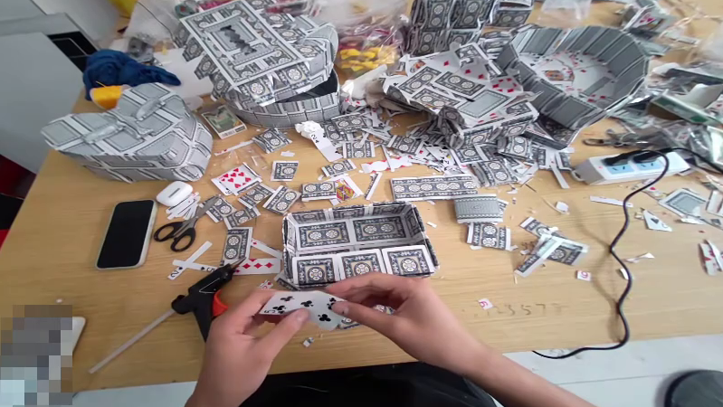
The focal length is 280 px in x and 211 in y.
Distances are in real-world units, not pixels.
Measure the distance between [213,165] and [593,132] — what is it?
2.278 ft

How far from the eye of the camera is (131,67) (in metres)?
0.563

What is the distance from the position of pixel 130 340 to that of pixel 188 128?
1.398 feet

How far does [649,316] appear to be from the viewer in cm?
42.3

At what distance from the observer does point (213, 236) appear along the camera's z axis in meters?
0.438

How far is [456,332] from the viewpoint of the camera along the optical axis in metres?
0.269

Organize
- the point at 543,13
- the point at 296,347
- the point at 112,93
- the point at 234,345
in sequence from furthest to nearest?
1. the point at 543,13
2. the point at 112,93
3. the point at 296,347
4. the point at 234,345

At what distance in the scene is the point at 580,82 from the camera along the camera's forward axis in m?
0.566

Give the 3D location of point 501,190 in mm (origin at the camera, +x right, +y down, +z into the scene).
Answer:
(225, -30, 499)

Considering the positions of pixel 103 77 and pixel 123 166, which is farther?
pixel 103 77

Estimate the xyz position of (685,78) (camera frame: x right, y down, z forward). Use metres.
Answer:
(0.609, -0.319, 0.612)

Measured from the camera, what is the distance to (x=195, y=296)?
376 millimetres

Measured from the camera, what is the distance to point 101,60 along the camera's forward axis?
20.49 inches

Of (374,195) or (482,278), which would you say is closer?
(482,278)

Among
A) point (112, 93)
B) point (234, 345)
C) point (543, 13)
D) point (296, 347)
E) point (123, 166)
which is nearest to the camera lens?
point (234, 345)

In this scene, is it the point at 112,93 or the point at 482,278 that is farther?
the point at 112,93

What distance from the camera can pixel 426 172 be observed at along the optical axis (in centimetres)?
50.9

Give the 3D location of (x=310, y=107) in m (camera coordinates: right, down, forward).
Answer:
(-0.093, -0.230, 0.491)

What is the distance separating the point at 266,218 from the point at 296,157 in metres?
0.164

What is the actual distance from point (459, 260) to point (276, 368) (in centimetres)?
30.9

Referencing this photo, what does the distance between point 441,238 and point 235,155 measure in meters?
0.412

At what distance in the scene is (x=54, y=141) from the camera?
0.381 meters

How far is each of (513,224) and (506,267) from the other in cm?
8.9
